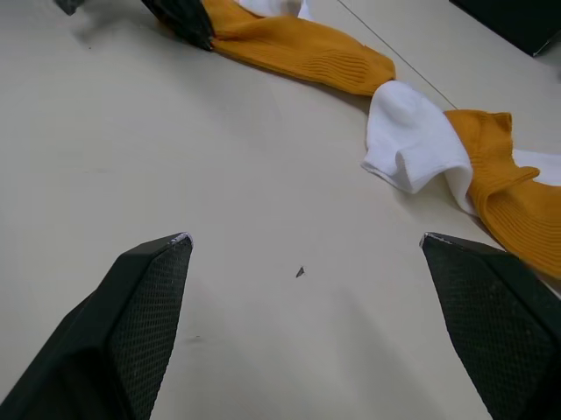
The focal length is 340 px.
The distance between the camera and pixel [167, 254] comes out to 8.3 cm.
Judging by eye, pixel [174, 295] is 8.8 cm from the camera.
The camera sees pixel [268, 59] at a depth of 26.7 cm.
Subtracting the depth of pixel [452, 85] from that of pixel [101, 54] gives -10.2 cm.
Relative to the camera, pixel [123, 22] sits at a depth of 25.1 cm.
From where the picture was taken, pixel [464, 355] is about 8.0 cm away.
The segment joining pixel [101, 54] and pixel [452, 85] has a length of 30.6 cm.
